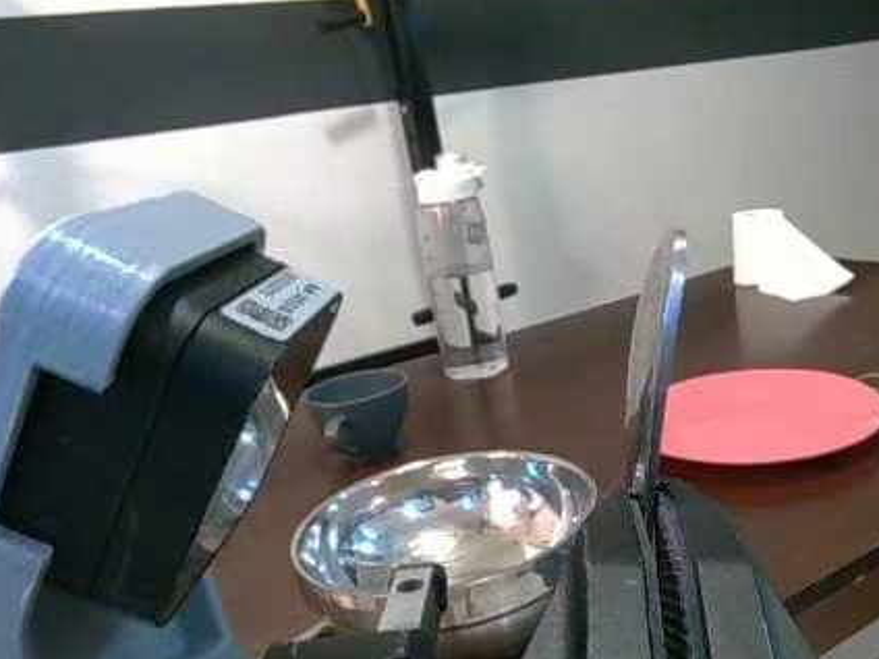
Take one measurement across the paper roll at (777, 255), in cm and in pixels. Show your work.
Physical span ~ 11.7 cm
Endpoints: (732, 255), (830, 255)
Span in the image = 830 - 732 = 98 px
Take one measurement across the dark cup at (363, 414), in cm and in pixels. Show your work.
Physical span ~ 7.9 cm
Endpoints: (312, 414), (407, 414)
Span in the image = 407 - 312 = 95 px
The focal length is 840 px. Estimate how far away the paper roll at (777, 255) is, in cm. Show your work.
Depth = focal length * physical span / span in the image = 840 * 11.7 / 98 = 100.3 cm
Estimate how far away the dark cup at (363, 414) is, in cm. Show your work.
Depth = focal length * physical span / span in the image = 840 * 7.9 / 95 = 69.9 cm
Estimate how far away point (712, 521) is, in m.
0.096
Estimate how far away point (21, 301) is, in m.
0.090
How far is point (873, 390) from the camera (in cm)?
72.5
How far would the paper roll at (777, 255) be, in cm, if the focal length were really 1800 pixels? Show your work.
Depth = focal length * physical span / span in the image = 1800 * 11.7 / 98 = 214.9 cm
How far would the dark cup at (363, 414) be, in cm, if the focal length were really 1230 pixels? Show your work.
Depth = focal length * physical span / span in the image = 1230 * 7.9 / 95 = 102.3 cm
